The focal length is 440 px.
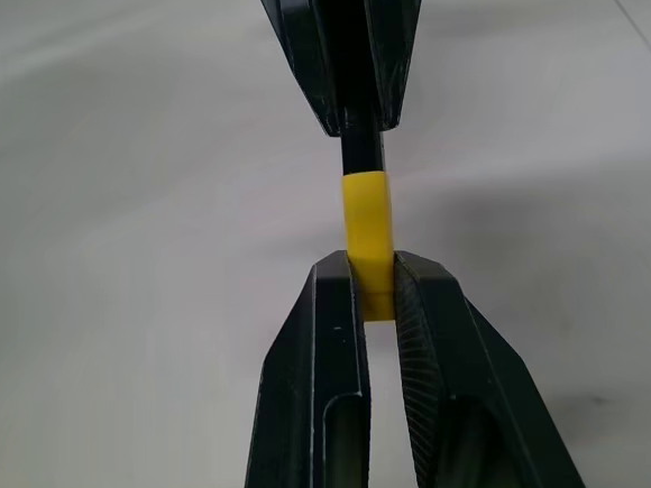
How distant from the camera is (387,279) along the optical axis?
9.3 cm

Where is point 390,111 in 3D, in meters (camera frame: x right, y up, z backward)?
(0.015, 0.030, -0.102)

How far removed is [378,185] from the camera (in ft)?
0.305

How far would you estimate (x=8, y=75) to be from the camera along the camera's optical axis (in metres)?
0.236

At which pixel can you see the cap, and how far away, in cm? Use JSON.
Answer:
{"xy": [365, 218], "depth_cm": 9.3}

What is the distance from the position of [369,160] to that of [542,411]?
2.26 inches

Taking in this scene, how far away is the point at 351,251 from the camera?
0.306ft

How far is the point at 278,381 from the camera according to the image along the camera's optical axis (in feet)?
0.207

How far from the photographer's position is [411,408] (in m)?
0.073

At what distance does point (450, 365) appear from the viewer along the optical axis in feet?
0.208

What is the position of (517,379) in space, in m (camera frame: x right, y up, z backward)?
(0.027, -0.019, -0.064)

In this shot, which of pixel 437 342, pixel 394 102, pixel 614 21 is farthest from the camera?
pixel 614 21

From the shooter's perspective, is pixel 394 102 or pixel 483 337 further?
pixel 394 102

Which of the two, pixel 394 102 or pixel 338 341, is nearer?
pixel 338 341

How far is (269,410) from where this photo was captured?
60mm

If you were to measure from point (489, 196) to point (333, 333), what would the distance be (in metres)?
0.133

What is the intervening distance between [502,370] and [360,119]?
0.204 ft
